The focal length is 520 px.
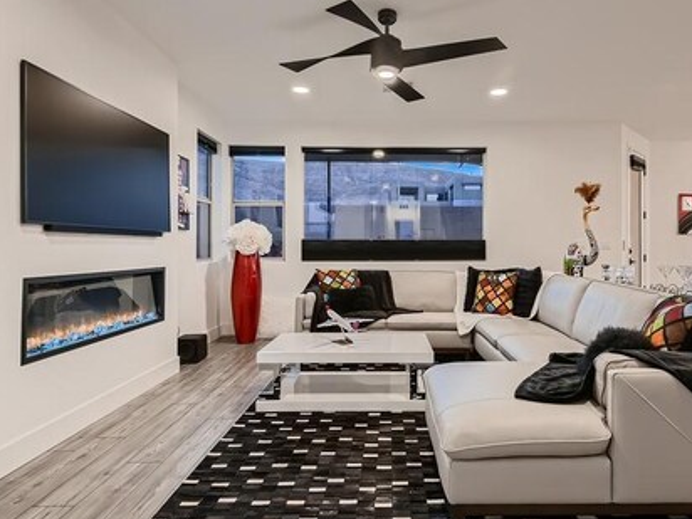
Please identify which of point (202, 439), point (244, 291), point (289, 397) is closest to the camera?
point (202, 439)

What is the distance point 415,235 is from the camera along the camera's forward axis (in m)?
6.38

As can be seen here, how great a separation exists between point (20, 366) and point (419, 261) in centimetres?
436

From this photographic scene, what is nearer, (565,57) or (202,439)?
(202,439)

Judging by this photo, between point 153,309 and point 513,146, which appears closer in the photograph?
point 153,309

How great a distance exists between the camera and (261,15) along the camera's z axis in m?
3.49

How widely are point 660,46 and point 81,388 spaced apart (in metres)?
4.66

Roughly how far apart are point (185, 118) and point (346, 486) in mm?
4079

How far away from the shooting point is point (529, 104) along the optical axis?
5.40 m

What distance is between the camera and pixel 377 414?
11.2 ft

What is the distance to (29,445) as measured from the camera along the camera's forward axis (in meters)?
2.79

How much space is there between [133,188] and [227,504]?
230cm

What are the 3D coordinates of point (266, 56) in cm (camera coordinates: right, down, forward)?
(-63, -164, 423)

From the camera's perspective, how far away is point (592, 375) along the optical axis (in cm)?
201

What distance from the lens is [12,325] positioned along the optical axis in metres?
2.67

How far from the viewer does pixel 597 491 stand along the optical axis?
1.83 meters

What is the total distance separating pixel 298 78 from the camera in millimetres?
4747

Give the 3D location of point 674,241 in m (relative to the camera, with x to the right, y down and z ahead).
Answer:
(4.76, -0.26, 7.03)

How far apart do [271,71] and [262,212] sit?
7.45ft

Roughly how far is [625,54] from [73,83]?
393 centimetres

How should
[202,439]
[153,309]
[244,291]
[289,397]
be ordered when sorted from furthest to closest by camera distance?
[244,291] > [153,309] > [289,397] > [202,439]

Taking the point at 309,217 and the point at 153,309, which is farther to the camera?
the point at 309,217

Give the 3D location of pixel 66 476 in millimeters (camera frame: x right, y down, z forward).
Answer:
(-1304, 1022, 2603)
